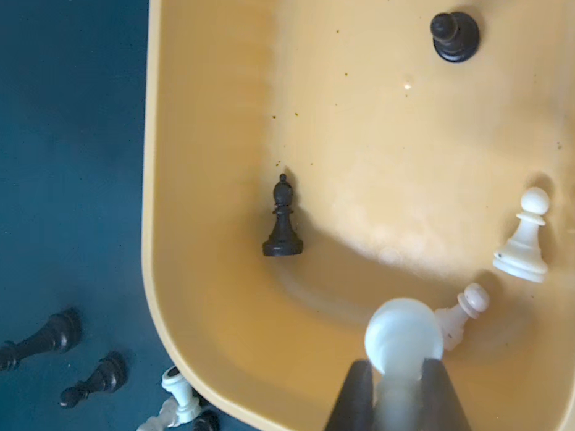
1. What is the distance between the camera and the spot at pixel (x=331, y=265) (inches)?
8.5 in
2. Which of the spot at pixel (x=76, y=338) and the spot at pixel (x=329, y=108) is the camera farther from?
the spot at pixel (x=76, y=338)
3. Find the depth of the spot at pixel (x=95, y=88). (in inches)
11.8 in
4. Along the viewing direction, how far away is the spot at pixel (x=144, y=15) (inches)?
10.5 in
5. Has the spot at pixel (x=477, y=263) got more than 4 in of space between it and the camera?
yes
